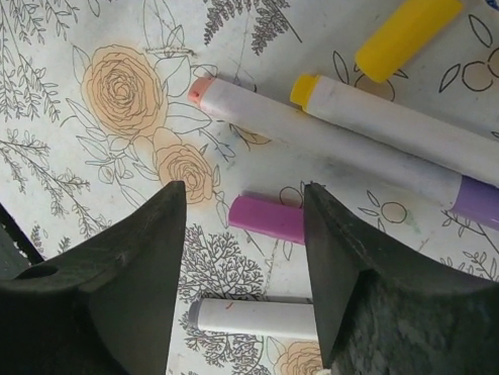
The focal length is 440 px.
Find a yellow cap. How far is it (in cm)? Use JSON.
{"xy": [430, 8], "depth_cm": 11.7}
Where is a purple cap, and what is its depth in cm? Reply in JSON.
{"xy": [487, 205], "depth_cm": 12.7}
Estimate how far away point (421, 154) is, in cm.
13.1
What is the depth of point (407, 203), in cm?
14.7
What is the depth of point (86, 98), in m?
0.186
